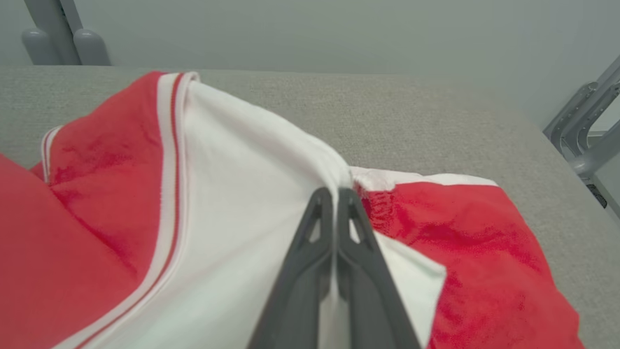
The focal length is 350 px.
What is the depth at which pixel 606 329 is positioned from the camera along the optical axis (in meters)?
0.20

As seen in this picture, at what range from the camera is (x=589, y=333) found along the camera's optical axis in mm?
195

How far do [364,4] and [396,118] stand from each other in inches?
12.80

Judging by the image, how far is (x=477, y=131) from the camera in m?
0.30

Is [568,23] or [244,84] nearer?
[244,84]

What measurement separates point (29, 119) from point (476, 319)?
12.03 inches

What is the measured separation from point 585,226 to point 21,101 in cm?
43.9

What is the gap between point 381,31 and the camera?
57.6 centimetres

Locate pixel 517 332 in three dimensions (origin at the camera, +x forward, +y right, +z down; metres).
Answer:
(0.147, 0.094, 0.072)

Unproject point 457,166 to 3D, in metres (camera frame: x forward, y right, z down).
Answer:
(0.268, 0.118, -0.007)

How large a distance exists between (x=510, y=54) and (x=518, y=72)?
0.06 m

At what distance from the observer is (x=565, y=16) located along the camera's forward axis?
575 millimetres

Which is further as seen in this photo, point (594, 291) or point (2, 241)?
point (594, 291)

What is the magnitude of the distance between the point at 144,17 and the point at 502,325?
59.2cm

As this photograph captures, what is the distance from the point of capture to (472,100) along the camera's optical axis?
342mm

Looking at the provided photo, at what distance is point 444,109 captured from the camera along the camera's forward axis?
322mm

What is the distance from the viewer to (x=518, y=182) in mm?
270

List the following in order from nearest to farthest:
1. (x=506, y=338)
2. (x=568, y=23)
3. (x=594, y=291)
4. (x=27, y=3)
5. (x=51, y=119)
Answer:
(x=506, y=338)
(x=594, y=291)
(x=51, y=119)
(x=27, y=3)
(x=568, y=23)

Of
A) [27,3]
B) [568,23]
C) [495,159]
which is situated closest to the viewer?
[495,159]

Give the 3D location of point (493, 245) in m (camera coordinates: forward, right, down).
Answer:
(0.196, 0.110, 0.042)

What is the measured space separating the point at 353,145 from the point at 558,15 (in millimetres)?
574

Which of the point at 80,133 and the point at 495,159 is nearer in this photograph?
the point at 80,133

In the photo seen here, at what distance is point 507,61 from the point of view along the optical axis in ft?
2.10
